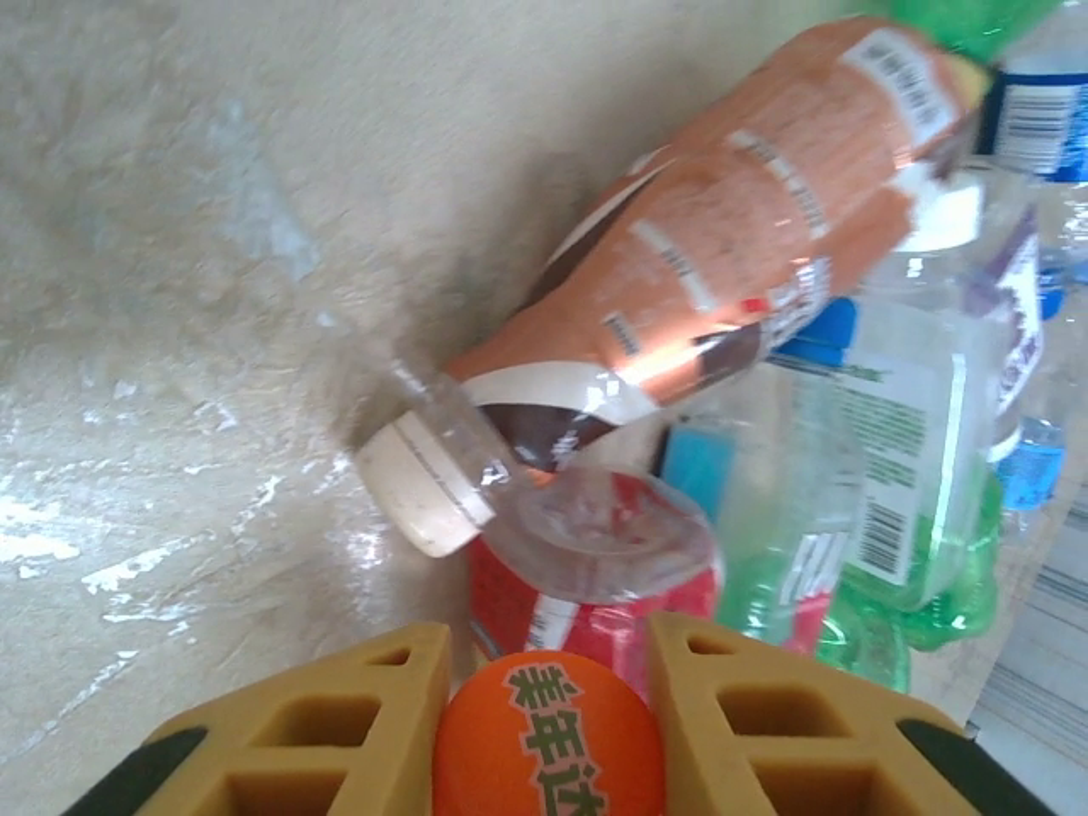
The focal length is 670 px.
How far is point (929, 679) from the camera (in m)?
0.53
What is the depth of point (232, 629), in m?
0.15
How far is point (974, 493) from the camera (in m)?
0.24
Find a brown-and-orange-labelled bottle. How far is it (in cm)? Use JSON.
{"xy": [779, 196], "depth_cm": 14.4}
